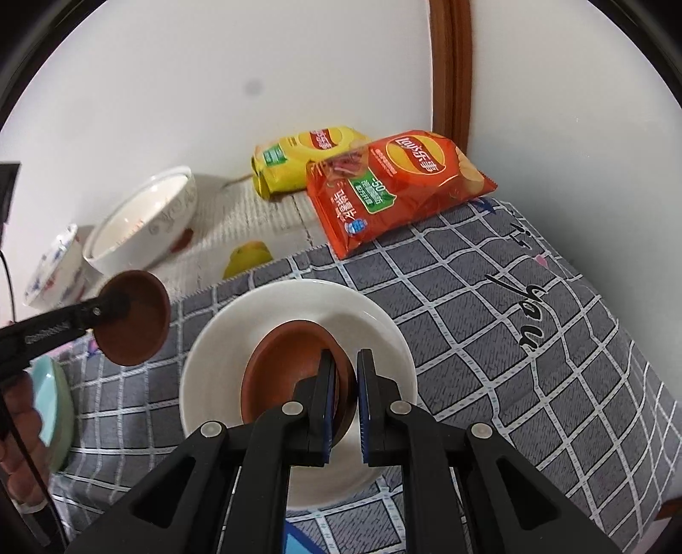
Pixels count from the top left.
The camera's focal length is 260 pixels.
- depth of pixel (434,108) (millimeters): 406
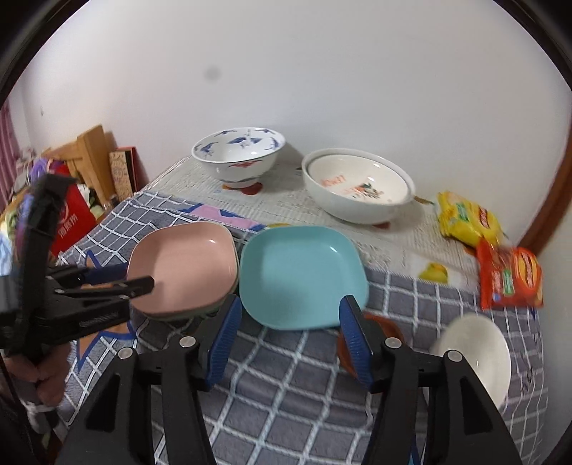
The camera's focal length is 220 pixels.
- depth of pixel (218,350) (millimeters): 73
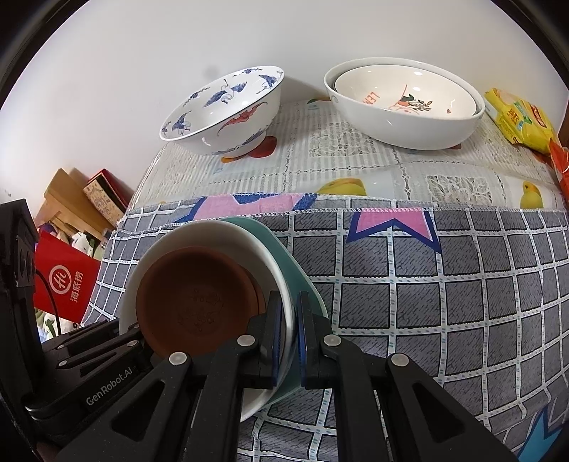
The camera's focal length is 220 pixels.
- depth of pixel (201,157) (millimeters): 307
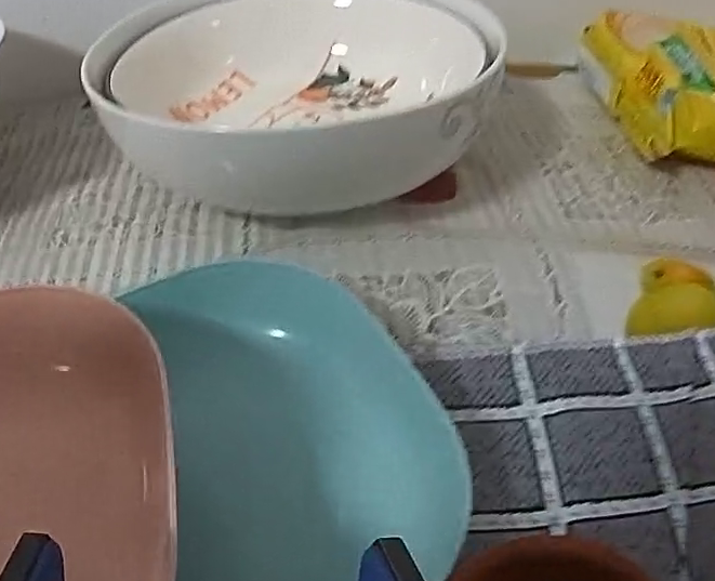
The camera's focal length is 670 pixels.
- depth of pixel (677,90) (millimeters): 307
